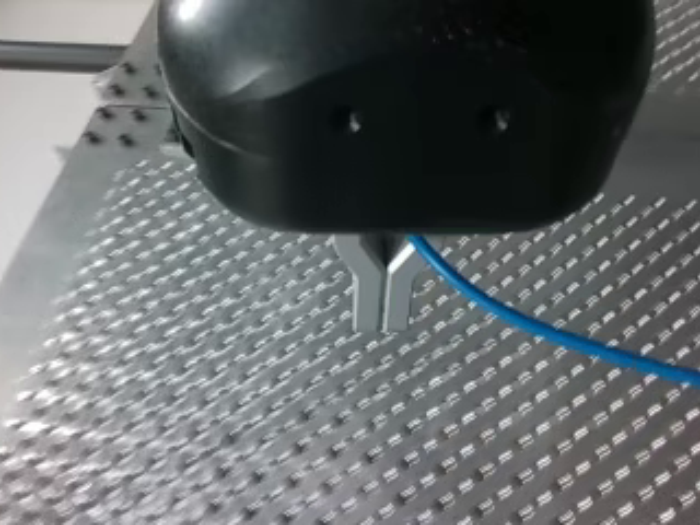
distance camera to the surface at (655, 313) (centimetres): 41.4
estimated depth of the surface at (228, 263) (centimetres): 45.4
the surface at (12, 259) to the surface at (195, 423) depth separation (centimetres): 8.6
